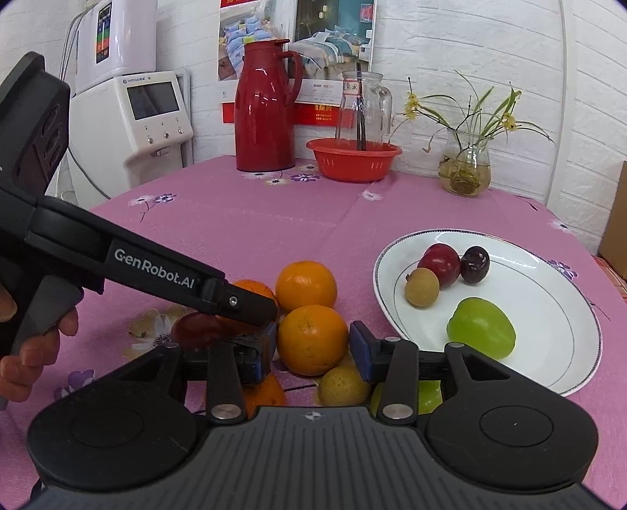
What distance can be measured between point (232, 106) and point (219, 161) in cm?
15.6

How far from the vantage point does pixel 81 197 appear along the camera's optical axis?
74.4 cm

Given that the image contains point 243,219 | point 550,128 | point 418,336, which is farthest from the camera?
point 550,128

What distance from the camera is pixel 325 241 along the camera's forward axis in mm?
319

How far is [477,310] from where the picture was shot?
0.16 meters

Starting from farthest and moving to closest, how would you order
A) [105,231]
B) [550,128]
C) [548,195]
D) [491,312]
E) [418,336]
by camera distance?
[548,195]
[550,128]
[418,336]
[491,312]
[105,231]

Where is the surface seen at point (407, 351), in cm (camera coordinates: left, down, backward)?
(-3.0, 3.1, -8.8)

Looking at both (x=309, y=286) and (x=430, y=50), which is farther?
(x=430, y=50)

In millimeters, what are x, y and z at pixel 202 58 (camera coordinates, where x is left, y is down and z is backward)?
(310, -545, -628)

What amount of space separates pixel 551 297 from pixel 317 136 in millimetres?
586

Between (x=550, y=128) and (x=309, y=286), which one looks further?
(x=550, y=128)

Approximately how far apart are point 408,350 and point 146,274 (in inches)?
3.72

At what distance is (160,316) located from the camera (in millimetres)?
207

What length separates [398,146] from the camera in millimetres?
596

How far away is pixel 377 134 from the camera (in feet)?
1.65

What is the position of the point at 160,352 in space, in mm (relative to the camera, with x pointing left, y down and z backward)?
(48, 30, -79)

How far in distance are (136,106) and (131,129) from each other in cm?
6.9

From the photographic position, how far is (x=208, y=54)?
0.62m

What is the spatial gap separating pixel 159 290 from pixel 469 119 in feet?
2.08

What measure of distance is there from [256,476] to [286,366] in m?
0.14

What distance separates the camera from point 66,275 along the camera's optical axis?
99mm

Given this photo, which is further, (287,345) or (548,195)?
(548,195)

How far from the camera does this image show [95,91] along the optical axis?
513 millimetres
